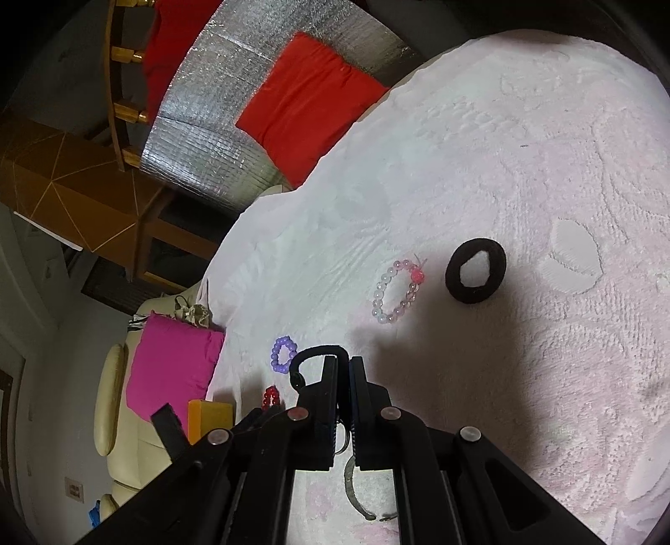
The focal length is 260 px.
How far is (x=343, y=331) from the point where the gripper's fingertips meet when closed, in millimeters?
112

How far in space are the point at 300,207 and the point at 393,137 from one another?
0.821 feet

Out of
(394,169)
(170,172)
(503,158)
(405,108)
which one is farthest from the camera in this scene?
(170,172)

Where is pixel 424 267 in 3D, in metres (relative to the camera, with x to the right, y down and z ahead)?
(0.066, -0.022, 0.191)

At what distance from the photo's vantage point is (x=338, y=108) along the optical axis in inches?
21.42

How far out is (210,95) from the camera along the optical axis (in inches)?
23.93

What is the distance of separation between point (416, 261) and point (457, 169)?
0.316 feet

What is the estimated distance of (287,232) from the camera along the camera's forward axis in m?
0.499

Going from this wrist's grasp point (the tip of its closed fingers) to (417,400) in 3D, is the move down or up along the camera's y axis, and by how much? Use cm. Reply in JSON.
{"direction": "down", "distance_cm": 3.4}

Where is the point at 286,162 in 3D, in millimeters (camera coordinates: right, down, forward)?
(-154, -392, 679)

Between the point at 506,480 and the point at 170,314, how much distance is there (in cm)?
120.4

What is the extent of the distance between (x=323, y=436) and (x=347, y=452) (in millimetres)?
143

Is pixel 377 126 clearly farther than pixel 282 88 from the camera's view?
No

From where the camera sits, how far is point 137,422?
0.656m

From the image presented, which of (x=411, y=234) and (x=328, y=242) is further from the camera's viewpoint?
(x=328, y=242)

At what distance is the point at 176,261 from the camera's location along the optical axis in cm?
100.7

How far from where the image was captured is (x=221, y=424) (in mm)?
378

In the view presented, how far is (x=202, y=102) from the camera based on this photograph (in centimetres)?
62.3

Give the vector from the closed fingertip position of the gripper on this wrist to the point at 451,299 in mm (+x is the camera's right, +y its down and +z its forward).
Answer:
(76, -34, 36)

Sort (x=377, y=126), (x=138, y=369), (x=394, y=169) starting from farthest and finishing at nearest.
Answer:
(x=138, y=369), (x=377, y=126), (x=394, y=169)

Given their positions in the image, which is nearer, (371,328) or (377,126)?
(371,328)

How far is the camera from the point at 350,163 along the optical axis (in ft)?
1.245

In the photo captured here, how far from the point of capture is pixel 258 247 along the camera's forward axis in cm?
55.9

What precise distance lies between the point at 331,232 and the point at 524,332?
268 millimetres

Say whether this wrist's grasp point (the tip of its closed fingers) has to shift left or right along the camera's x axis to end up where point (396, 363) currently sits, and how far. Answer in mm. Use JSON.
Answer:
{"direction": "right", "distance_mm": 41}

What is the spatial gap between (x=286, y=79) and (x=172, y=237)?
2.438 feet

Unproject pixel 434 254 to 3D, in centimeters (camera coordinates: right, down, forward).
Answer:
(7.4, -3.1, 18.7)
